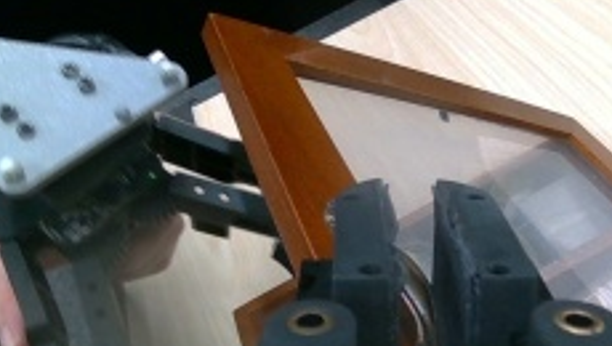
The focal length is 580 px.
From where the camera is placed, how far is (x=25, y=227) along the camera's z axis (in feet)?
0.688

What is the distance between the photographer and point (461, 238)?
0.085 metres

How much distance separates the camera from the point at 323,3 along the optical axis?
759 millimetres

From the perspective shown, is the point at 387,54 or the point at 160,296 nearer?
the point at 160,296

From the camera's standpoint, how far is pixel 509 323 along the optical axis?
7.5 cm

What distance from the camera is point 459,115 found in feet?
0.871

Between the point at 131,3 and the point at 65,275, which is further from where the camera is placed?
the point at 131,3

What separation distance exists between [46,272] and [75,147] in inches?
2.42

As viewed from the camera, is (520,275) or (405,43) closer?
(520,275)

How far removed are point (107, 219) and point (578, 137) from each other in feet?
0.784

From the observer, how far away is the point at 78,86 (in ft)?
0.584

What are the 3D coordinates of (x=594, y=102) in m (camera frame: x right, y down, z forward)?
(0.190, -0.047, 0.366)

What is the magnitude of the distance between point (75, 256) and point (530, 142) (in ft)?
0.708

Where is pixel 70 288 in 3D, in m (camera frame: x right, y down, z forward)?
(-0.081, 0.041, 0.208)

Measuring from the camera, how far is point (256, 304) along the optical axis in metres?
0.295

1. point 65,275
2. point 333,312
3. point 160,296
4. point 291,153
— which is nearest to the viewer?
point 333,312

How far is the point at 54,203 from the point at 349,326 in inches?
6.59

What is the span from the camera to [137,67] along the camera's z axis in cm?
18.0

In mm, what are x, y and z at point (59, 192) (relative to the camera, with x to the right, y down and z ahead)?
(-85, 7, 209)

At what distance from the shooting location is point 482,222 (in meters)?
0.089

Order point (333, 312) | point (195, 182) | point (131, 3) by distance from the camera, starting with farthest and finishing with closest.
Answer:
point (131, 3) → point (195, 182) → point (333, 312)

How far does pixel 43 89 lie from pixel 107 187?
0.052 metres
